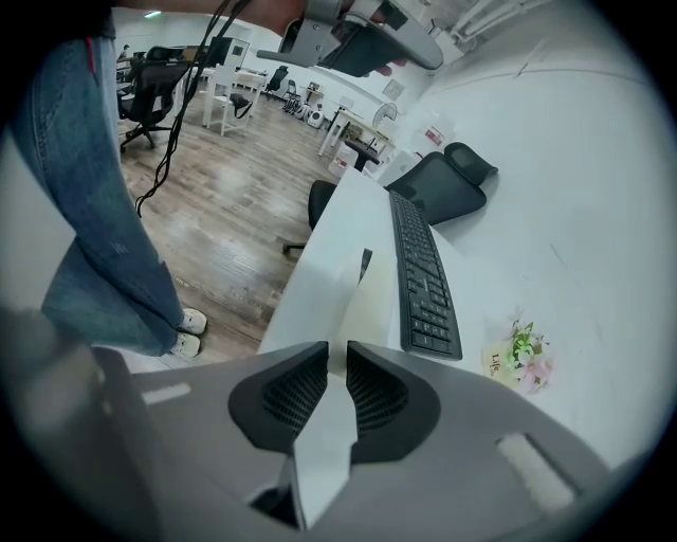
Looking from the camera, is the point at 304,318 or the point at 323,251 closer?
the point at 304,318

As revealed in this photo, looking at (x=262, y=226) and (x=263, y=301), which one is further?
(x=262, y=226)

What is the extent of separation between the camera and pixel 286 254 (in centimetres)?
104.3

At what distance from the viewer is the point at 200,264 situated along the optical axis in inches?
28.51

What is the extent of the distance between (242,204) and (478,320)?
145.2 cm

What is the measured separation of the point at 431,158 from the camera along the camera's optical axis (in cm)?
79.9

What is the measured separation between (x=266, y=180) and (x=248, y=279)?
1009 mm

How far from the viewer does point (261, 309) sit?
799mm

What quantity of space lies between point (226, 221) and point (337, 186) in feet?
3.204

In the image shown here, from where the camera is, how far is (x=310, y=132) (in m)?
2.602

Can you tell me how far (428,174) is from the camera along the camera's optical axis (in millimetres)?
796

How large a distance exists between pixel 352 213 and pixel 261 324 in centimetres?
75.8

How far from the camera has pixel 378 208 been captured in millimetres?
354

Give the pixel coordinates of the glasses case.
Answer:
(364, 301)

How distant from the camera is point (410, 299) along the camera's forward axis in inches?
8.30

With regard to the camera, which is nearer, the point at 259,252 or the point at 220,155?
the point at 259,252

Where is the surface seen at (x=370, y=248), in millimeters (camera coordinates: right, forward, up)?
(51, 250, 29)

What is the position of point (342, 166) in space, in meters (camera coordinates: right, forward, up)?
(0.050, 1.909, 1.313)
